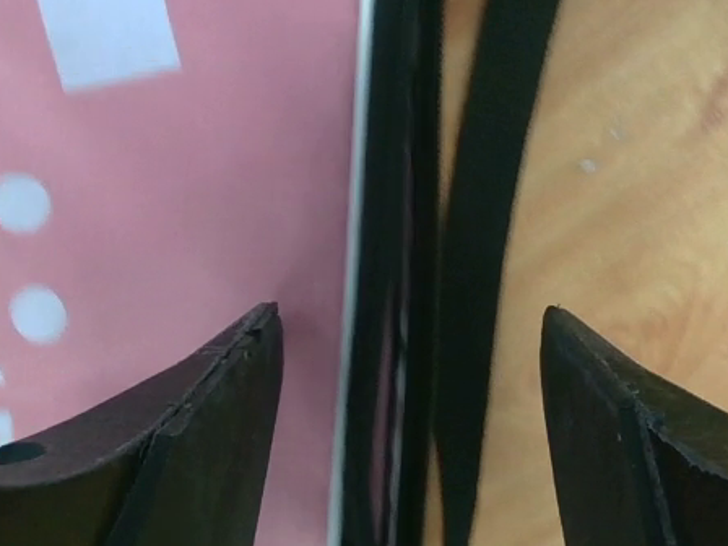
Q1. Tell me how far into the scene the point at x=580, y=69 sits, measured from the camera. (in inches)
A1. About 7in

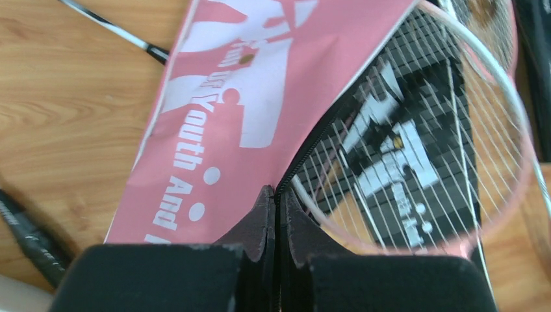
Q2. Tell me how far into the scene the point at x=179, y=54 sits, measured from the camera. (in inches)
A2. About 11in

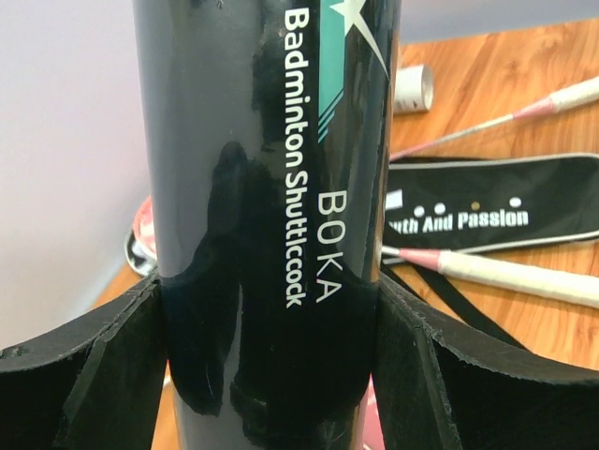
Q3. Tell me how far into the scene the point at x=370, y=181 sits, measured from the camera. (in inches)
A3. About 4in

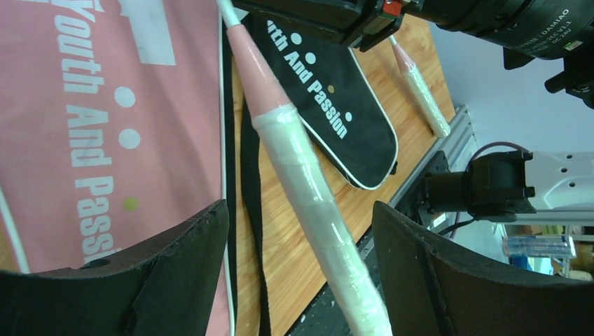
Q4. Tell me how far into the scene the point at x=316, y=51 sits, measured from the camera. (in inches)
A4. About 13in

